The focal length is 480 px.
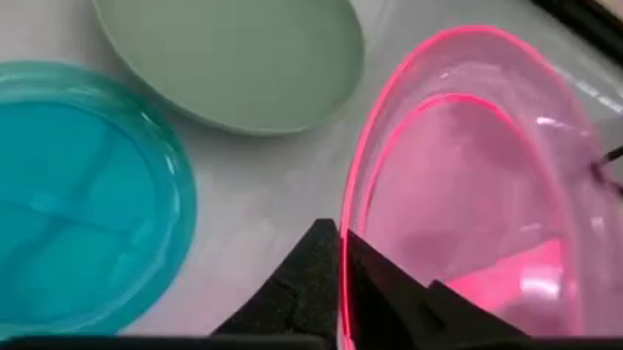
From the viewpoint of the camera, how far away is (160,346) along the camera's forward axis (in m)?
0.036

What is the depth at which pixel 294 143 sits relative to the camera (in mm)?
327

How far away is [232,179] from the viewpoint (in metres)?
0.294

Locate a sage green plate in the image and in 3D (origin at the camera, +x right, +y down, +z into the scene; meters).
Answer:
(228,11), at (-0.062, -0.122, 0.350)

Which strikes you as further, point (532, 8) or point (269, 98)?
point (532, 8)

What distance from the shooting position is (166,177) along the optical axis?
26.6 centimetres

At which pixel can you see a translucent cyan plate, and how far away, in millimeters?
(19, 203), 233 millimeters

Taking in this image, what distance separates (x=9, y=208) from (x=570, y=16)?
590 millimetres

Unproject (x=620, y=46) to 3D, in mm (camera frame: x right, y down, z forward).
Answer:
(363, -151, 574)

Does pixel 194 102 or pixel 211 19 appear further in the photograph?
pixel 211 19

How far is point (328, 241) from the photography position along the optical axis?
0.094 meters

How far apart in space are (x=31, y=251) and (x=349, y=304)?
0.196 meters

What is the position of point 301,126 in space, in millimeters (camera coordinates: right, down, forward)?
(-7, -31, 308)

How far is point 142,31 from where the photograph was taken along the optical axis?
0.303 metres

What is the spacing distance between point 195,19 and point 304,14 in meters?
0.085

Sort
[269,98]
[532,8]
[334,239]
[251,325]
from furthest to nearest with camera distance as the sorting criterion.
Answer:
[532,8]
[269,98]
[334,239]
[251,325]

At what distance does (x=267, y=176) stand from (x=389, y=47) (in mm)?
181

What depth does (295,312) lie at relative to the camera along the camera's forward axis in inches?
2.61

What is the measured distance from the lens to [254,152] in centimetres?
31.0
